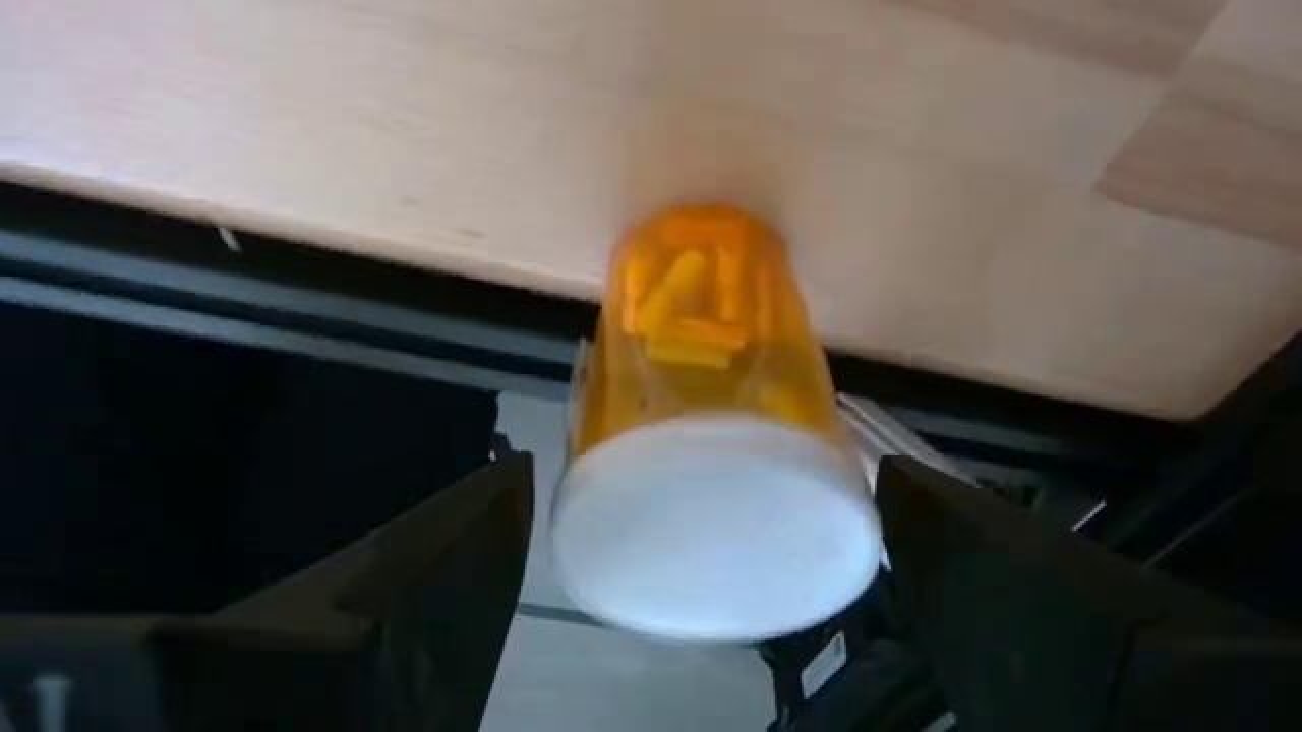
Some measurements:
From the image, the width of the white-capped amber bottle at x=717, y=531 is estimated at 1.7 in.
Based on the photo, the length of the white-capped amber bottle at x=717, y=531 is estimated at 3.0 in.
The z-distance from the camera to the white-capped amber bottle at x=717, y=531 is 3.7 in.
